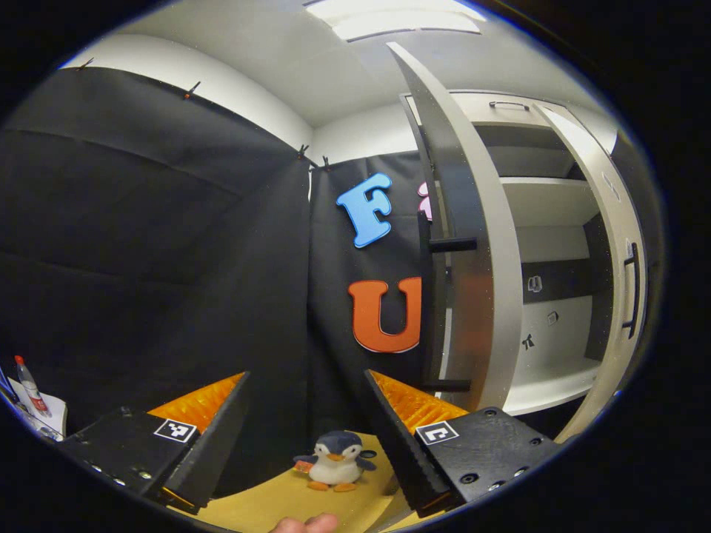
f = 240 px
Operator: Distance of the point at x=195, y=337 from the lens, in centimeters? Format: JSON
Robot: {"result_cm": 49.0}
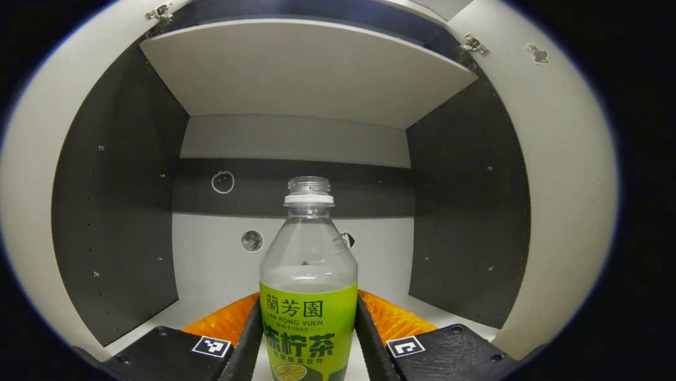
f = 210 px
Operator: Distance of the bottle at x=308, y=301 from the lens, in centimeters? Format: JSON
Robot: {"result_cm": 9.1}
